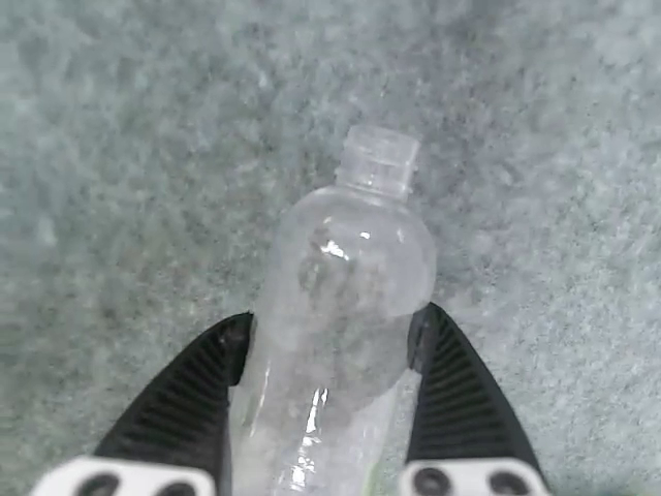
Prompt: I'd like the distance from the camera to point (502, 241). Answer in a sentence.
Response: Seen from the camera, point (502, 241) lies at a depth of 16.6 centimeters.

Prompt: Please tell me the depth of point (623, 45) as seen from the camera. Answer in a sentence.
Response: Point (623, 45) lies at roughly 15.9 centimeters from the camera.

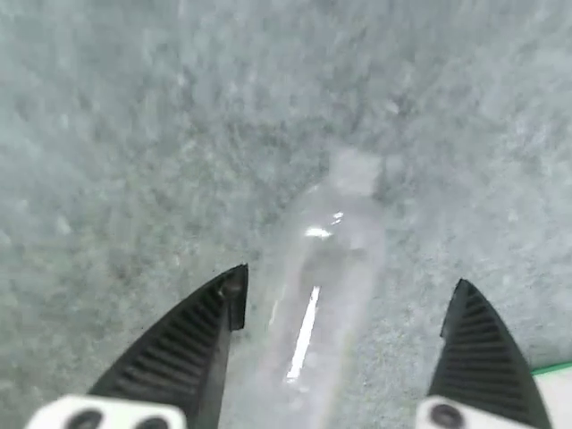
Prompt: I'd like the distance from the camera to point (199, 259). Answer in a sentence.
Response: Seen from the camera, point (199, 259) lies at a depth of 16.4 centimeters.

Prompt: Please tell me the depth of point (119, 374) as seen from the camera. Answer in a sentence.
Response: Point (119, 374) lies at roughly 8.4 centimeters from the camera.

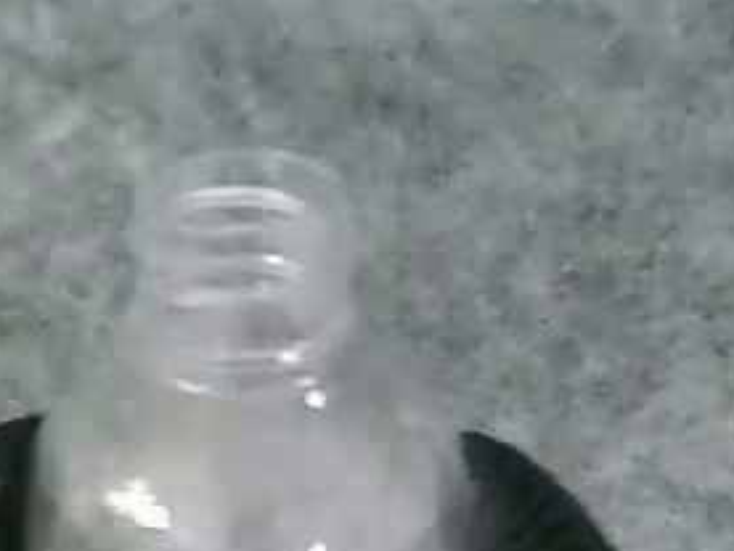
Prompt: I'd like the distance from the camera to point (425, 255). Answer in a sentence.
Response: Seen from the camera, point (425, 255) lies at a depth of 12.7 centimeters.

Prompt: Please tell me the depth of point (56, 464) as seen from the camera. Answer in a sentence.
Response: Point (56, 464) lies at roughly 12.0 centimeters from the camera.

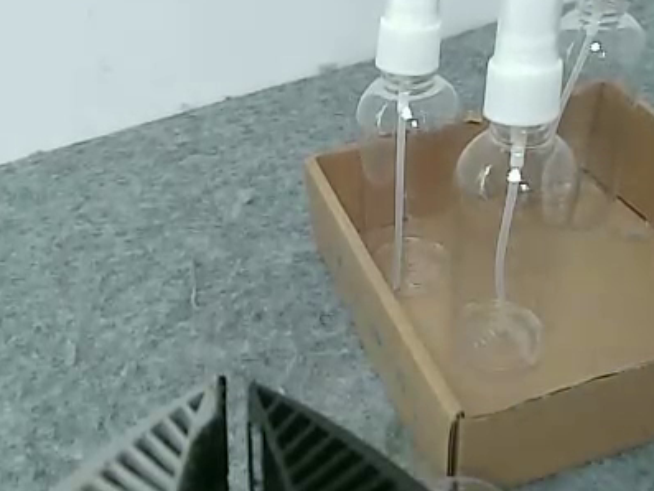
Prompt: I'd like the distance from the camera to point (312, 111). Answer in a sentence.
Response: Seen from the camera, point (312, 111) lies at a depth of 53.9 centimeters.

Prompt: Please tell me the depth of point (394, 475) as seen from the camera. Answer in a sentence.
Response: Point (394, 475) lies at roughly 10.1 centimeters from the camera.

